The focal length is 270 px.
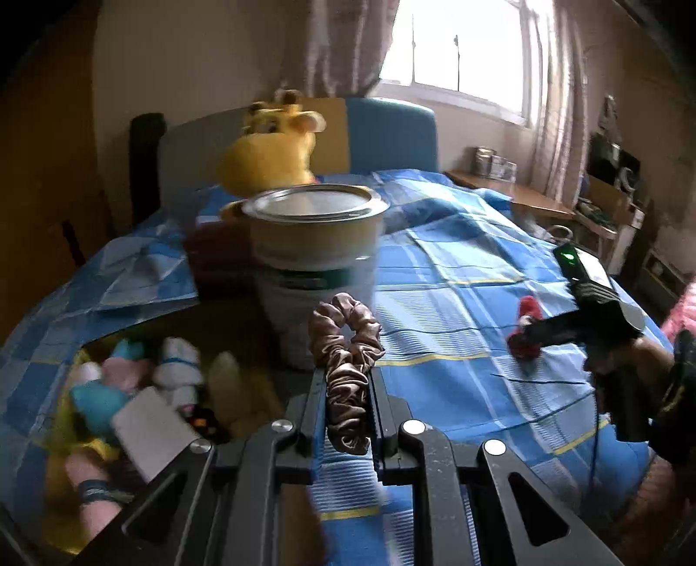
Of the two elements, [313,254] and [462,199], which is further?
[462,199]

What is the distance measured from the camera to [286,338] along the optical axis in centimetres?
25.6

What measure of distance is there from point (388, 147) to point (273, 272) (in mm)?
886

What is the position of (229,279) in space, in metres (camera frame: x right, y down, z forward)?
(-0.136, -0.029, 0.292)

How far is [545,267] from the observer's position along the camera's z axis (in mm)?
481

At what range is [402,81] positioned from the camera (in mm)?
969

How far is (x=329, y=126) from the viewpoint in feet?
2.657

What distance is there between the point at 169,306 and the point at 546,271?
726 mm

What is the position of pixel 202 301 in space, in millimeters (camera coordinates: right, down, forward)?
(-186, -3, 313)

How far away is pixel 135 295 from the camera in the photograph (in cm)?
38.4

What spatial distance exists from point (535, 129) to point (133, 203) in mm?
2233

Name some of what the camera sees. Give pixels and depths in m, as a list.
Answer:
- brown scrunchie (348, 370): 0.108 m
- blue checked sheet (457, 305): 0.370 m
- big round can (316, 261): 0.199 m
- yellow plush toy (272, 153): 0.238 m

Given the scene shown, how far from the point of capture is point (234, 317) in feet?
0.970

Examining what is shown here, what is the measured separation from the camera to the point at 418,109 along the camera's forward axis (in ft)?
2.759

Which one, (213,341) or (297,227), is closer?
(297,227)

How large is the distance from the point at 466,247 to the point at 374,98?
770 mm

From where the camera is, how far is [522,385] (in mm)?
253

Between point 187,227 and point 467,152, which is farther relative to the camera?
point 467,152
